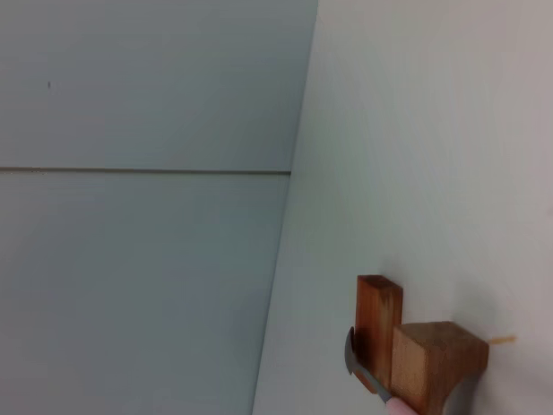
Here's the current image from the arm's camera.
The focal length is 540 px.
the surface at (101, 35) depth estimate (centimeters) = 45
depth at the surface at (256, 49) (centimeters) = 48
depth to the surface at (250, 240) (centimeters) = 57
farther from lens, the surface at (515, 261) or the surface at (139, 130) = surface at (139, 130)
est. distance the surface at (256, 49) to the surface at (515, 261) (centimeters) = 33
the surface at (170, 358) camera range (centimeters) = 63
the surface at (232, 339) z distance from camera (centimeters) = 63
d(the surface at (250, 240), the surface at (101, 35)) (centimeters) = 24
